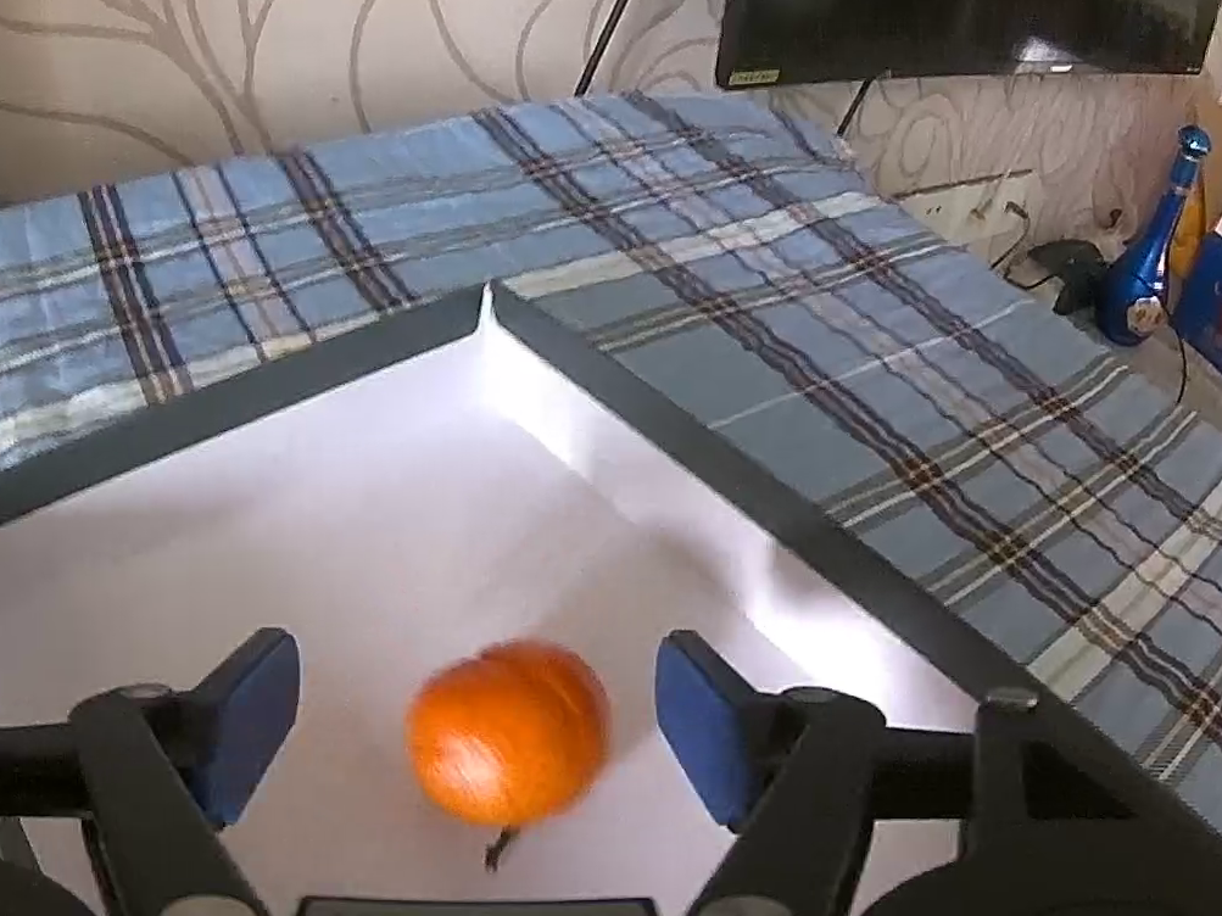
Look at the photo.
Sorting objects by depth in ascending order, with depth measured from the camera, which comes last, the blue bottle seen at (1153, 258) or the orange fruit seen at (509, 733)? -> the blue bottle
If you faced the camera, which of your ears, right or left, would be nearer to the blue bottle seen at (1153, 258)? -> left
